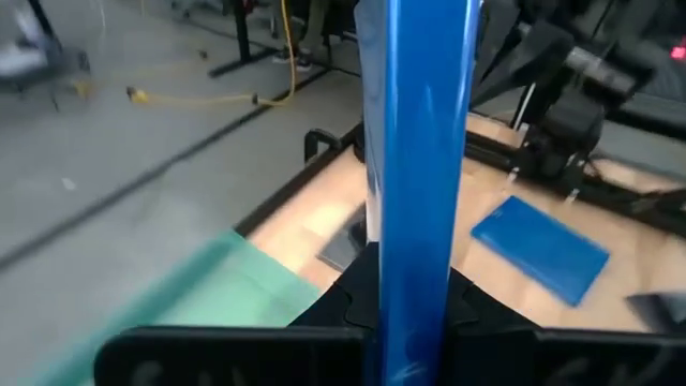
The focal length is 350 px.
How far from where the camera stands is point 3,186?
180.4 cm

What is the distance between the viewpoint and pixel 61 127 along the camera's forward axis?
2.230 metres

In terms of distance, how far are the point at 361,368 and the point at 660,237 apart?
790 mm

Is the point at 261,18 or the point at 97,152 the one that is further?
the point at 261,18

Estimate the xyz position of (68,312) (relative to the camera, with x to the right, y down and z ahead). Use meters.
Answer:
(-1.075, 0.448, 1.326)

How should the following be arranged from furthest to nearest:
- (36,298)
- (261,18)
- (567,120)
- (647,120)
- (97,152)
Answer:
1. (261,18)
2. (97,152)
3. (36,298)
4. (647,120)
5. (567,120)

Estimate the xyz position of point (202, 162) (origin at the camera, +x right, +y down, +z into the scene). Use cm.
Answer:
(-86.7, -20.6, 208.4)

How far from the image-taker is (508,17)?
0.277 meters

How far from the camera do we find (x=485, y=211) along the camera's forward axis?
62.4 cm

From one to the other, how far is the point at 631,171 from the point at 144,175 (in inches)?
84.38

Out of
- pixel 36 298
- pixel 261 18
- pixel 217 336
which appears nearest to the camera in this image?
pixel 217 336

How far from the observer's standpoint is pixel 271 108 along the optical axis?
103.29 inches

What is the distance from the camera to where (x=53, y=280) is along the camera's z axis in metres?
1.427

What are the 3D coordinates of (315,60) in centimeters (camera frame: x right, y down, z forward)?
(-29.2, -131.0, 333.1)

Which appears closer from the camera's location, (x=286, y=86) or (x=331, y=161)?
(x=331, y=161)

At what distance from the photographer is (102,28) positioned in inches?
134.23

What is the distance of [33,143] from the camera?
208.7 cm

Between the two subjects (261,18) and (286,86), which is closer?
(286,86)

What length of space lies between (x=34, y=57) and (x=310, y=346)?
3553 mm

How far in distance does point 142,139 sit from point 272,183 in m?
0.949

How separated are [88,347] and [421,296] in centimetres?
45.0

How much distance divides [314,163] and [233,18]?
13.108 feet

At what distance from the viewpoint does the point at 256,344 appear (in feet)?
0.116
